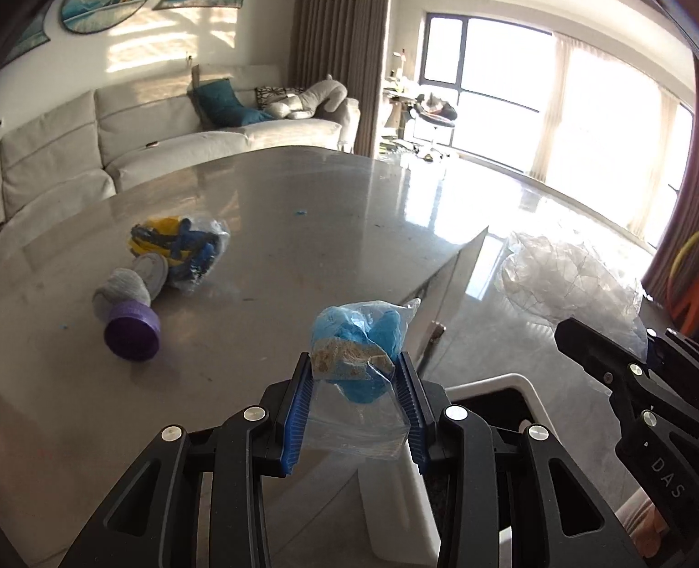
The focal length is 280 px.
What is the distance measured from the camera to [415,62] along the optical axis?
2861 millimetres

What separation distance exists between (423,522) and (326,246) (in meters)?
0.307

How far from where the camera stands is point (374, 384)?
0.101 meters

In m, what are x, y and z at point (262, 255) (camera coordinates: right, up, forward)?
(-0.093, 0.031, 0.288)

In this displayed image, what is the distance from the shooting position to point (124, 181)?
2.824 feet

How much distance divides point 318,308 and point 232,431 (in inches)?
6.56

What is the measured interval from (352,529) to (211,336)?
45.3 cm

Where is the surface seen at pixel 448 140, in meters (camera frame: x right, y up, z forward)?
(1.350, 1.991, 3.349)

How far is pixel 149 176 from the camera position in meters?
0.946

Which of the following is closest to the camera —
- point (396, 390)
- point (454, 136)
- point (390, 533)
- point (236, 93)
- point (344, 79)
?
point (396, 390)

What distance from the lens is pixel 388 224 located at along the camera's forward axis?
1.210 ft

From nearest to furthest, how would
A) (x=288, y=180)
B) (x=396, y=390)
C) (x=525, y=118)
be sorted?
(x=396, y=390)
(x=288, y=180)
(x=525, y=118)

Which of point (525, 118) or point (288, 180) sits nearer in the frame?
point (288, 180)

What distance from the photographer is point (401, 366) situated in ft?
0.343

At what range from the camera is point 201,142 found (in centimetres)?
111.7

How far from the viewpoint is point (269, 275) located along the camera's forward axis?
0.262 meters

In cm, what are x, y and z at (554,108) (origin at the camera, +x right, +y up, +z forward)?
(238.6, 209.3, 213.2)

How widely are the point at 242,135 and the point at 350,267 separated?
139.6cm

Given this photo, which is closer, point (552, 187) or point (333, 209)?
point (333, 209)

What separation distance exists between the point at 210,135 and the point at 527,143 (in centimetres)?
348.8

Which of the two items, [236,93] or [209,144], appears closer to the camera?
[209,144]

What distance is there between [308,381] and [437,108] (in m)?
3.553

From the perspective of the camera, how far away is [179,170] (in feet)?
1.934
